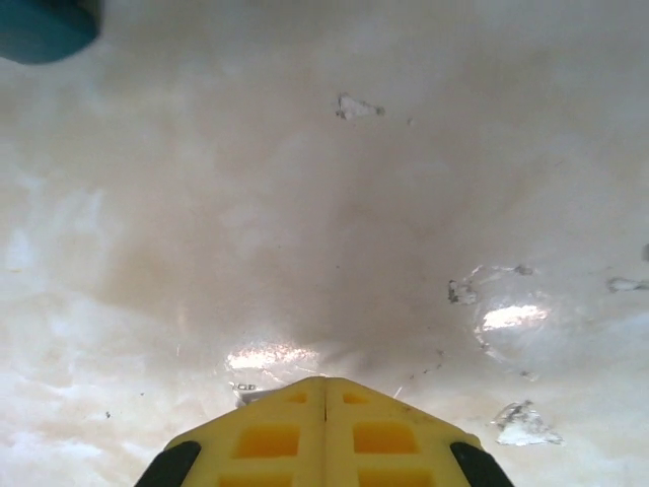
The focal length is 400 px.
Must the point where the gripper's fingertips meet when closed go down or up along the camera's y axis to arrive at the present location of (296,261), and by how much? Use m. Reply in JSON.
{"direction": "up", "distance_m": 0.032}

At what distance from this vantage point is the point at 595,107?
0.09 meters

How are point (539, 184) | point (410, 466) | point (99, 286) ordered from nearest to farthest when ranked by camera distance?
point (410, 466), point (539, 184), point (99, 286)

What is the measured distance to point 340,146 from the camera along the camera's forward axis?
0.327 feet

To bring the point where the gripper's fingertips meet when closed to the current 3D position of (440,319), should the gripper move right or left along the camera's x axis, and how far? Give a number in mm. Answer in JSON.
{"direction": "right", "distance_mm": 30}

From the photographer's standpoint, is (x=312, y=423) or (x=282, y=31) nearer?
(x=312, y=423)

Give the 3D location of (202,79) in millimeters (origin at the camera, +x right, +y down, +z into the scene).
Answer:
(-31, -43, 101)

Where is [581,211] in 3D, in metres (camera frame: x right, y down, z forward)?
(0.061, -0.009, 0.094)

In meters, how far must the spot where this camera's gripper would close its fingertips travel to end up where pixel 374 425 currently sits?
0.02

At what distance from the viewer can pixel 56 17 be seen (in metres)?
0.09

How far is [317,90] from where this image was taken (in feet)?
0.32

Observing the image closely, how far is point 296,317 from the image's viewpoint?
0.367ft

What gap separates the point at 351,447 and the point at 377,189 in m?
0.06

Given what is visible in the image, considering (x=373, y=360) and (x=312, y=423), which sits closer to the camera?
(x=312, y=423)

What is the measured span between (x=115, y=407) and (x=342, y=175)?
0.11 meters

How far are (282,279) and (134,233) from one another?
4.5 cm

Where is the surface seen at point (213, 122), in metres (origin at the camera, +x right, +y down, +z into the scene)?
(-0.029, -0.033, 0.103)

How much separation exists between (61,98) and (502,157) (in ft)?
0.38

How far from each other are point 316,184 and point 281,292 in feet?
0.10

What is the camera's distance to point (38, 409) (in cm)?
13.5

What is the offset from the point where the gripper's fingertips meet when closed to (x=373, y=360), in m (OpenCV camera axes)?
(0.013, -0.004, 0.018)

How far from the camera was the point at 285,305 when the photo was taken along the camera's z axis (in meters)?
0.11

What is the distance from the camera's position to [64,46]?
0.10 metres

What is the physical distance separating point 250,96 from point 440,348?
0.270 ft

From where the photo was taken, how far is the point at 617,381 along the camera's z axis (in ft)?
0.33

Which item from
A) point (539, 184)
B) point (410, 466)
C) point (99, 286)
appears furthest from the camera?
point (99, 286)

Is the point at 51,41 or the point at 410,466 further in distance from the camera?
the point at 51,41
